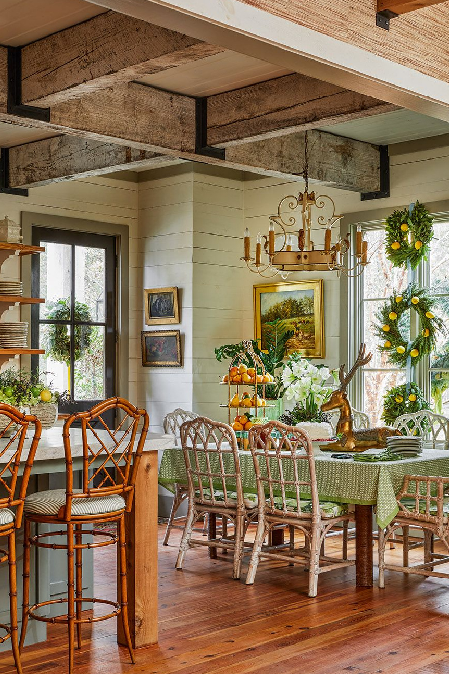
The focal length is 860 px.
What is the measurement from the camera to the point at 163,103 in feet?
15.6

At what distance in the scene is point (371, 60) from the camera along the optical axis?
269 cm

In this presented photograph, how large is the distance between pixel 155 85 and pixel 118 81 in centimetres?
95

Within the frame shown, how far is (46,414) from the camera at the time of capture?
422 cm

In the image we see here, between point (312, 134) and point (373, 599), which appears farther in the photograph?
point (312, 134)

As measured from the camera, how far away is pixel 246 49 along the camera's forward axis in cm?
242

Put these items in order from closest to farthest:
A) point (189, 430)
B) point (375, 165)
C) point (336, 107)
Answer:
point (336, 107) → point (189, 430) → point (375, 165)

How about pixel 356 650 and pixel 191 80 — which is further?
pixel 191 80

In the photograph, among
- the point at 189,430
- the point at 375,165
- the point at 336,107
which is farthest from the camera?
the point at 375,165

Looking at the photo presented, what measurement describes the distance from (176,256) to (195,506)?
2.58 m

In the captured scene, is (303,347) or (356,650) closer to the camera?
(356,650)

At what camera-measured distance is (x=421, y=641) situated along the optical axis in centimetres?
400

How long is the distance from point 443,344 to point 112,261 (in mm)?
2943

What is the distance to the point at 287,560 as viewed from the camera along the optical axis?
4.89 metres

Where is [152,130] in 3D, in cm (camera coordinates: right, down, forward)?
(-40, -115, 472)

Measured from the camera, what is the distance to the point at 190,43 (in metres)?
3.37

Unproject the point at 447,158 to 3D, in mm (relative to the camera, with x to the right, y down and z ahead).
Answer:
(1639, -1313, 6292)

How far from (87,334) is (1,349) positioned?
122 cm

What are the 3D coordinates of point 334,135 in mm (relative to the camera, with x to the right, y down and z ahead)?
(788, -1445, 6129)

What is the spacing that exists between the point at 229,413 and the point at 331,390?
1.07 meters

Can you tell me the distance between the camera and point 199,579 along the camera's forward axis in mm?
5216

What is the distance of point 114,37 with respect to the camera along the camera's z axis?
3611 mm

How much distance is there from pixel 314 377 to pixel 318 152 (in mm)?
1558
